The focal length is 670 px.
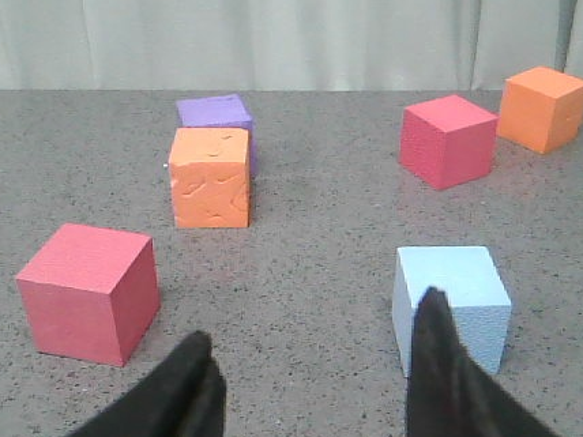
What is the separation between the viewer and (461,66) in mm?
781

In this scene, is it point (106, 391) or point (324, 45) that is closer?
point (106, 391)

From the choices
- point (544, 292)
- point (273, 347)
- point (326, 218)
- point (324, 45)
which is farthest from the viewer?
point (324, 45)

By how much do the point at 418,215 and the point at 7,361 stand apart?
331mm

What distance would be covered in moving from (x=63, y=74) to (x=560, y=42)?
57.3 centimetres

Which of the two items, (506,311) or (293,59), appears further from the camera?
(293,59)

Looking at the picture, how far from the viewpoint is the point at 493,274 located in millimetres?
405

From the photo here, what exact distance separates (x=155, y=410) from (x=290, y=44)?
717 millimetres

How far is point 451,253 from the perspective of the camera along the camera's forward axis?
0.42 m

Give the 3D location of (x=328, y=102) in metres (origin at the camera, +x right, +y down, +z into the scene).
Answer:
(0.043, -0.133, 0.766)

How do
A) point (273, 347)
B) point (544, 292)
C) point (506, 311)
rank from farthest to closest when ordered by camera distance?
1. point (544, 292)
2. point (273, 347)
3. point (506, 311)

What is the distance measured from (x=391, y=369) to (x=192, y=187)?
21.7 centimetres

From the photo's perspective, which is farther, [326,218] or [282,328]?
[326,218]

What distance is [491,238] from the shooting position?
0.54 metres

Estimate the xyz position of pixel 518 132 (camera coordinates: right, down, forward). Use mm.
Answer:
(231, -87, 672)

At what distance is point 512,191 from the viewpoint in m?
0.60

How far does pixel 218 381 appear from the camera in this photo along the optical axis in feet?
0.37

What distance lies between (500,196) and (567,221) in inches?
2.43

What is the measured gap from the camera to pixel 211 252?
52.7 cm

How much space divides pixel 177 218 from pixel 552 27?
1.600 ft

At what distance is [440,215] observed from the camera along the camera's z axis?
1.861 ft

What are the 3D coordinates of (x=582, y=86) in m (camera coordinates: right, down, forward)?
(0.283, -0.129, 0.642)

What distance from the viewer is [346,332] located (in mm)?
448
